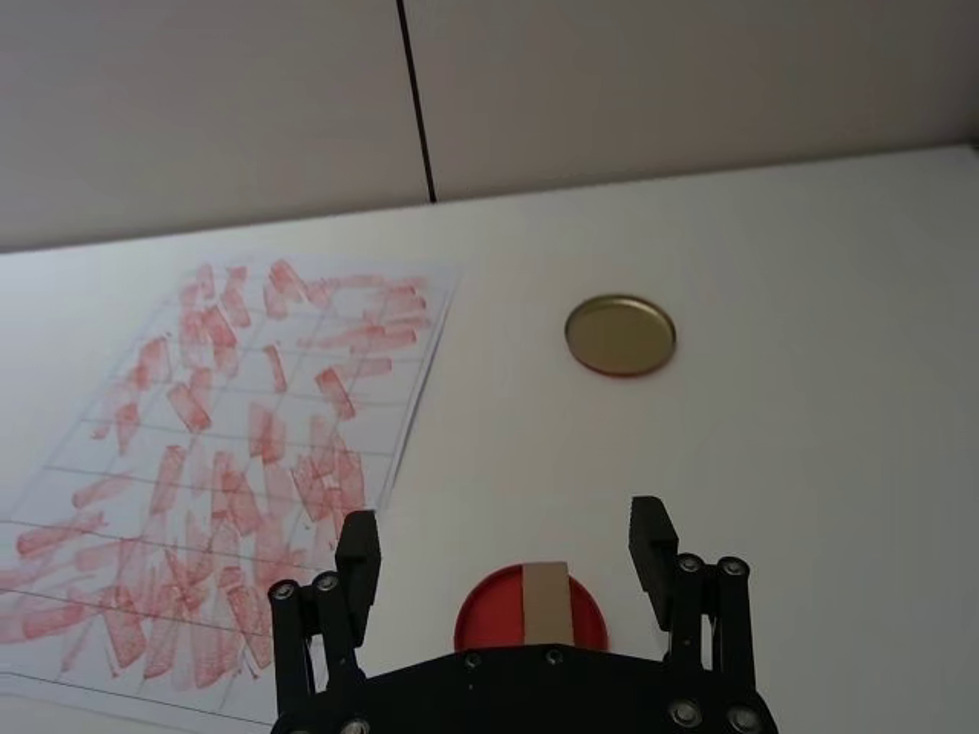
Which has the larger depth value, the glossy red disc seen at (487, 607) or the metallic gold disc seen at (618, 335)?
The metallic gold disc is farther.
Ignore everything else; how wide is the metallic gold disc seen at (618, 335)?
I'd put it at 6.4 centimeters.
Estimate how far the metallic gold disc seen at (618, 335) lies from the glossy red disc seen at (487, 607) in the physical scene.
That's roughly 17.4 centimeters.
